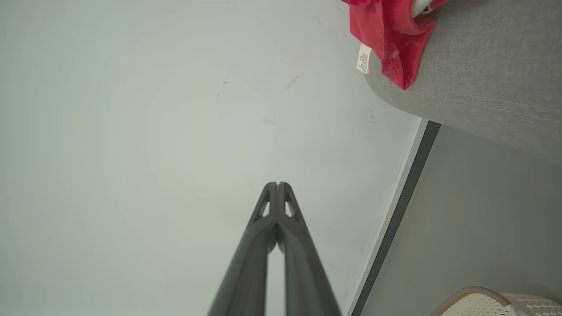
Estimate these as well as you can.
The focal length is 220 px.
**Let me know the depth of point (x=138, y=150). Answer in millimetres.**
587 mm.

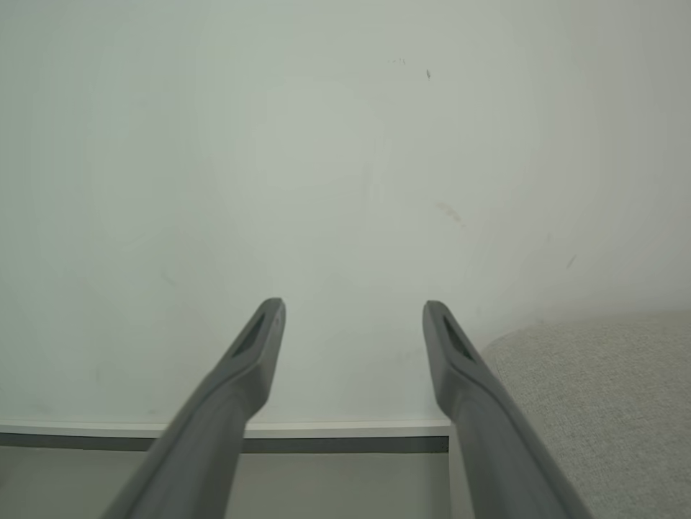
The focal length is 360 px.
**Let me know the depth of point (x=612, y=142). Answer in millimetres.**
416 mm.

